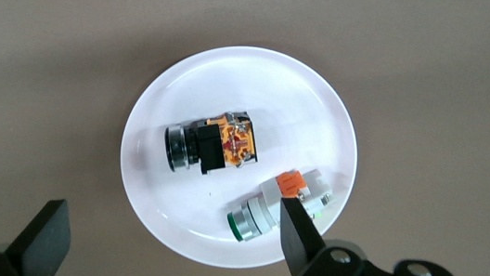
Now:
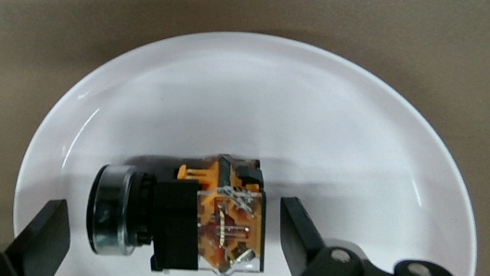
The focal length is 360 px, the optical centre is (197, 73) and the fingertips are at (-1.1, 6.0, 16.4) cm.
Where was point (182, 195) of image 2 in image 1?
[211, 131]
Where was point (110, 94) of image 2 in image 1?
[162, 90]
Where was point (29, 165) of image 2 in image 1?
[126, 135]
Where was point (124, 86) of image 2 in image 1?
[169, 85]
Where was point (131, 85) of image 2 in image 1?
[173, 84]
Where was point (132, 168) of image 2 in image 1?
[182, 126]
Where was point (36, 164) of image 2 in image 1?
[130, 133]
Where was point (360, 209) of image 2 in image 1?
[301, 127]
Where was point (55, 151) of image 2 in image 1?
[138, 125]
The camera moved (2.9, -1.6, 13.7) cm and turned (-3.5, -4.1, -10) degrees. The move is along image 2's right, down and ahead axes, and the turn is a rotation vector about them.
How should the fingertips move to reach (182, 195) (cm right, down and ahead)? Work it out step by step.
Match in image 1: (211, 131)
Lens distortion: small
Corrected for the turn = (211, 131) rotated by (3.5, 4.1, 10) degrees = (228, 113)
Parallax in y = 113 − 195 = -82 px
Pixels from centre = 113 − 73 = 40 px
Depth = (focal length × move down − pixels from centre × move ahead) / parallax = (360 × (-1.6) − 40 × 13.7) / (-82) = (-576 − 548) / (-82) = -1124 / (-82) = 13.7 cm
Right of the camera = (x − centre x) × depth / focal length = (182 − 197) × 13.7 / 360 = -0.6 cm
Down from the camera = (y − centre y) × depth / focal length = (195 − 73) × 13.7 / 360 = 4.6 cm
Offset = (right, down, depth) − fingertips = (-0.6, 4.6, 13.7) − (-1.1, 6.0, 16.4) = (0.5, -1.4, -2.7) cm
Is that point where the fingertips would close? maybe
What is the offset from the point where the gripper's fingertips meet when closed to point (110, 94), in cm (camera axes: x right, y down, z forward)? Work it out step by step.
Match in image 1: (162, 90)
Lens distortion: small
Corrected for the turn = (162, 90) rotated by (3.5, 4.1, 10) degrees = (187, 64)
Parallax in x = 187 − 110 = 77 px
Pixels from centre = 187 − 197 = -10 px
Depth = (focal length × move right − pixels from centre × move ahead) / parallax = (360 × 2.9 − (-10) × 13.7) / 77 = (1044 − (-137)) / 77 = 1181 / 77 = 15.3 cm
Right of the camera = (x − centre x) × depth / focal length = (110 − 197) × 15.3 / 360 = -3.7 cm
Down from the camera = (y − centre y) × depth / focal length = (94 − 73) × 15.3 / 360 = 0.9 cm
Offset = (right, down, depth) − fingertips = (-3.7, 0.9, 15.3) − (-1.1, 6.0, 16.4) = (-2.6, -5.1, -1.1) cm
Is that point where the fingertips would close? no
